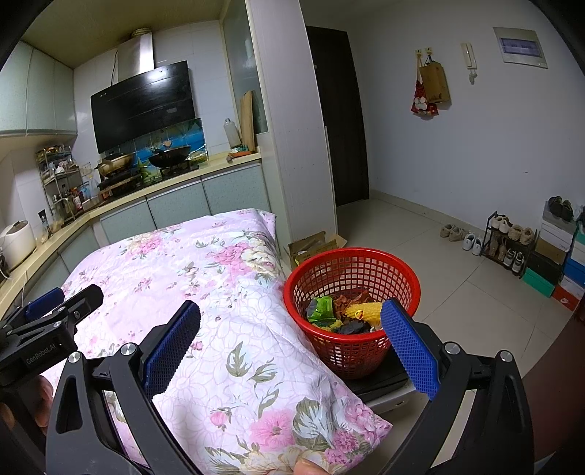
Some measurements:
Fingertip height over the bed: 114 mm
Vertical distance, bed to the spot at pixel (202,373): 0 mm
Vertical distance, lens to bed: 206 mm
